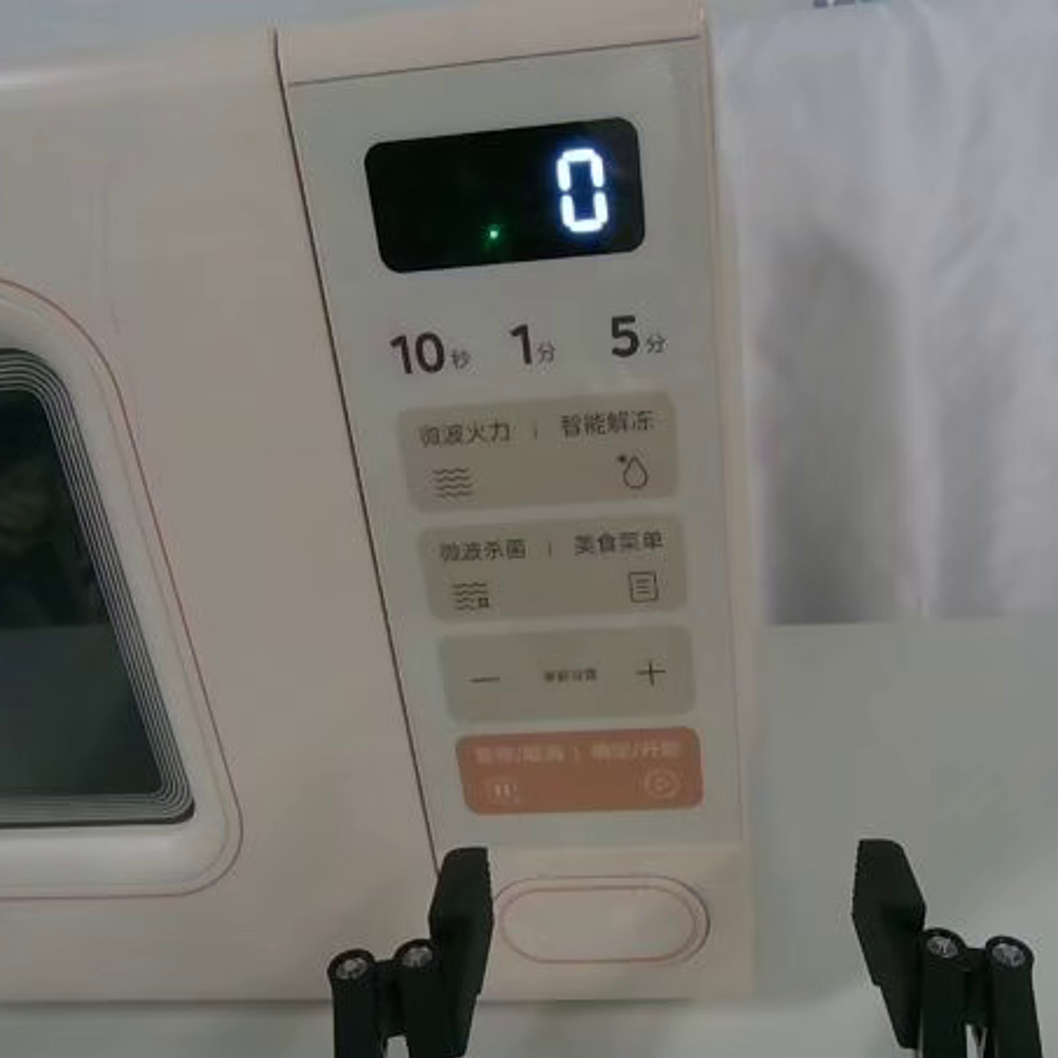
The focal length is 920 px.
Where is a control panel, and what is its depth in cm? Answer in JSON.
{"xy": [550, 468], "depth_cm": 19.5}
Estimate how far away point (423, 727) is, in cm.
22.1
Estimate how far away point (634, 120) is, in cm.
16.9
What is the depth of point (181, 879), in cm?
24.5
